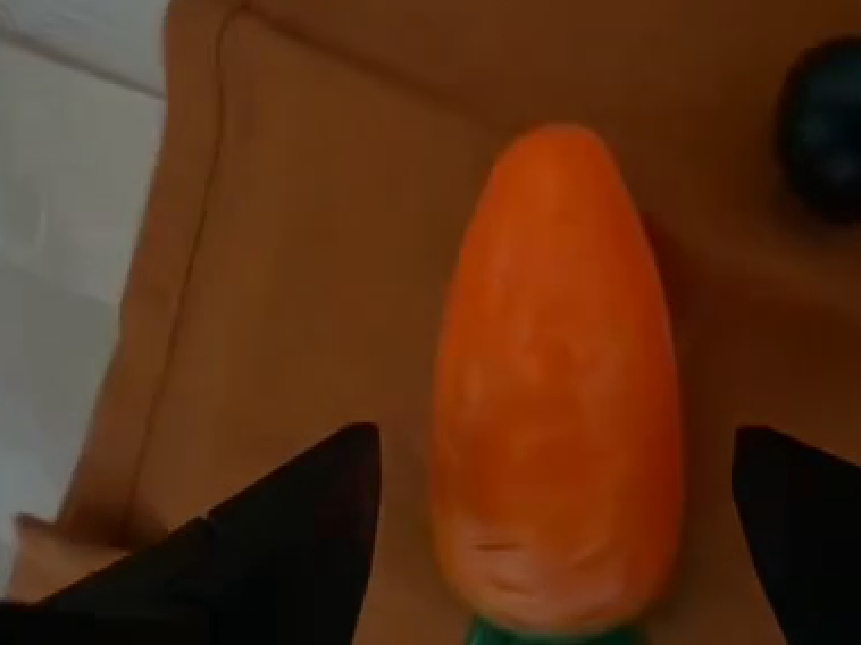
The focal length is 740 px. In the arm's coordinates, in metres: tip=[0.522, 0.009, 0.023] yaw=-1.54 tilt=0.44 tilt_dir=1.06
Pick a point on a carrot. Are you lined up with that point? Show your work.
Carrot: at (559, 466)
Spot straight below the gripper: (568, 462)
Error right in the picture ≈ 0.003 m
Error up in the picture ≈ 0.004 m
Picture right, in the arm's axes = (cos(yaw), sin(yaw)) = (cos(-1.54), sin(-1.54)) = (0.031, -1.000)
Picture up, in the arm's axes = (-sin(yaw), cos(yaw)) = (1.000, 0.031)
Move = error right × picture right + error up × picture up = 0.003 × (0.031, -1.000) + 0.004 × (1.000, 0.031) = (0.004, -0.003) m
New position = tip + move = (0.522, 0.009) + (0.004, -0.003) = (0.526, 0.006) m
Distance to move = √(0.004² + (-0.003)²) = 0.005 m
Lined up (within 0.02 m)? 0.005 < 0.02, so yes
